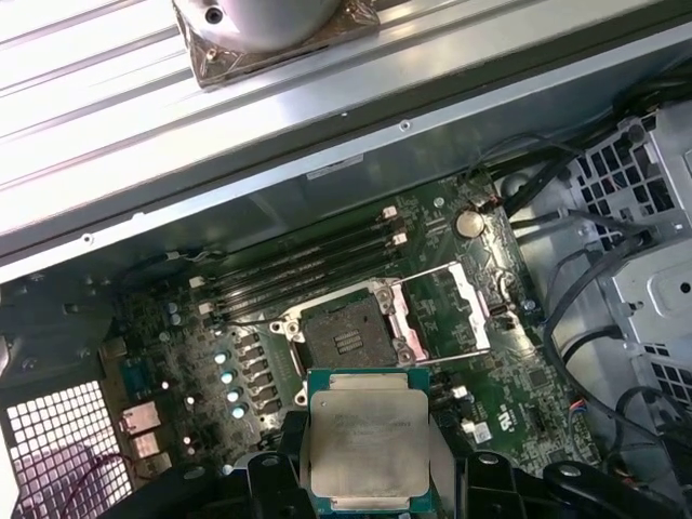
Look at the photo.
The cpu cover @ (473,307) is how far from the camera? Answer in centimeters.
The depth is 31.5 cm.

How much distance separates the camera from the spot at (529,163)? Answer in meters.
The camera is 0.337 m from the spot at (529,163).

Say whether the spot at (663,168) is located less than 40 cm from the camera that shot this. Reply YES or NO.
YES.

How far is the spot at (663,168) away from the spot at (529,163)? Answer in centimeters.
roughly 10.4 cm

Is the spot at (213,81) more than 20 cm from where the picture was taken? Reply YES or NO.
YES.

